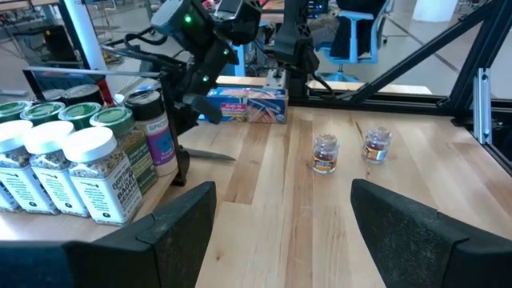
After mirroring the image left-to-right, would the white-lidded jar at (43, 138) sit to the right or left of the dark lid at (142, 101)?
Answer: Right
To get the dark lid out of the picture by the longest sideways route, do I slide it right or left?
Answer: Right
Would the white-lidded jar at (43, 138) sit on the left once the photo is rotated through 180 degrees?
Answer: No
